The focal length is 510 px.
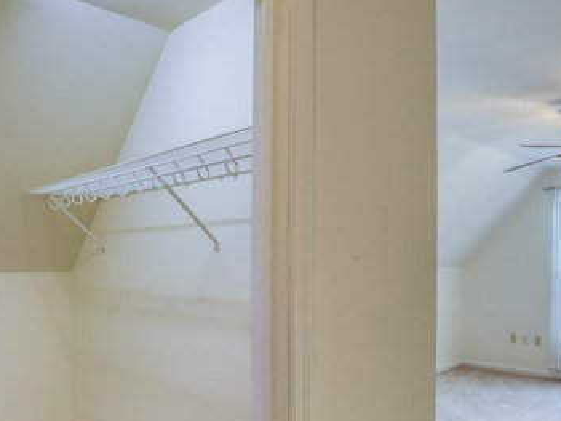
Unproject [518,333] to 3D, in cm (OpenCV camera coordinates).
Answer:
(277, 143, 565)

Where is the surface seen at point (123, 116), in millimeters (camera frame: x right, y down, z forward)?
(-752, -448, 2640)

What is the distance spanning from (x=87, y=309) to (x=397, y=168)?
2273 millimetres

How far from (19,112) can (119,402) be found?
1.44 m

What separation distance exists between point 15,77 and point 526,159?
172 inches

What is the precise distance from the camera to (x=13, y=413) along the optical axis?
2.87 metres

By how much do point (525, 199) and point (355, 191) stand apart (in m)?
5.29

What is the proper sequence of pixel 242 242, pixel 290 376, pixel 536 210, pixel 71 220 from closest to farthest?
pixel 290 376
pixel 242 242
pixel 71 220
pixel 536 210

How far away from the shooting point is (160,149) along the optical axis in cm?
243

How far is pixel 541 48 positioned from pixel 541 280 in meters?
3.78

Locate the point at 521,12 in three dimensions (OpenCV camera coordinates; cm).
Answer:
(103, -84, 220)

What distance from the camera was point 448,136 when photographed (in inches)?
163

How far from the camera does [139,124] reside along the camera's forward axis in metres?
2.63

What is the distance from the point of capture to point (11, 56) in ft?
7.22

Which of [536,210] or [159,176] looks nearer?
[159,176]

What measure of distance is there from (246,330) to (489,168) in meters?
3.76

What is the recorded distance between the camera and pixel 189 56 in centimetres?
230

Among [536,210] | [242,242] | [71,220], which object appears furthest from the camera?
[536,210]

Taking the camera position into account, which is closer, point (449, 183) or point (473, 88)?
point (473, 88)

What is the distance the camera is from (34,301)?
2.99m

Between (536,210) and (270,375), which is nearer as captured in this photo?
(270,375)

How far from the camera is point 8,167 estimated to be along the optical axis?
252 cm

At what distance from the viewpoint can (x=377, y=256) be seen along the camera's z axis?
120 centimetres
